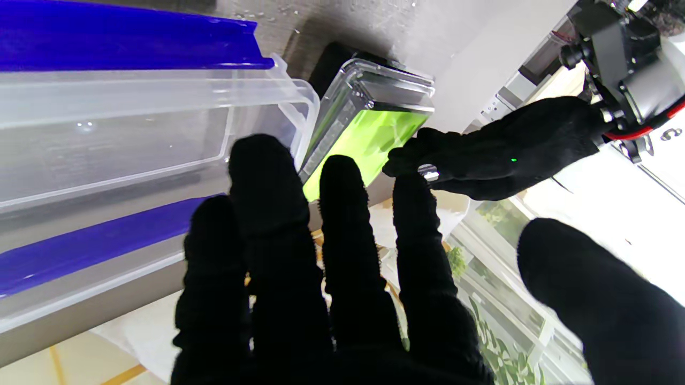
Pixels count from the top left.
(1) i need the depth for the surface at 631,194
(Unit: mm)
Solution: 1943 mm
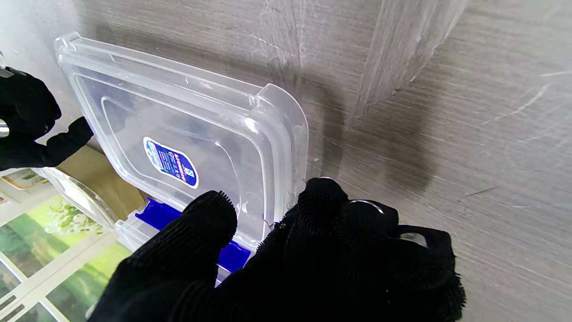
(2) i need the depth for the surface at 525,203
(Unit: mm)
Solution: 108 mm
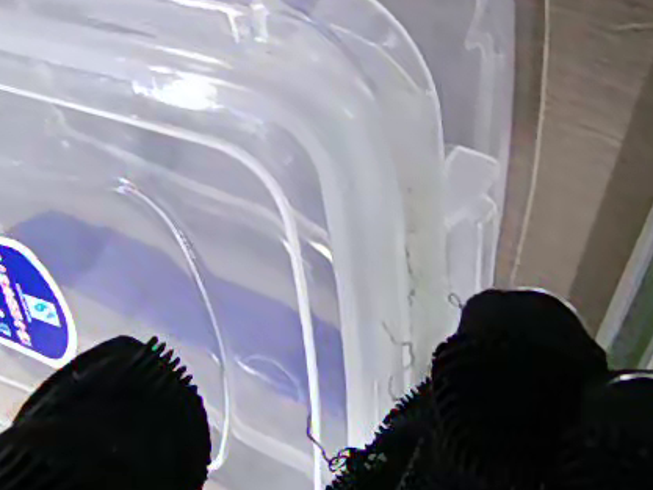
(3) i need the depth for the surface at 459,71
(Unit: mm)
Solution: 191 mm
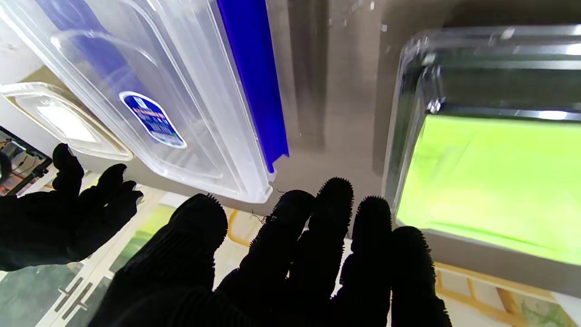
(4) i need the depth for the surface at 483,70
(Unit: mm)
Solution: 104 mm
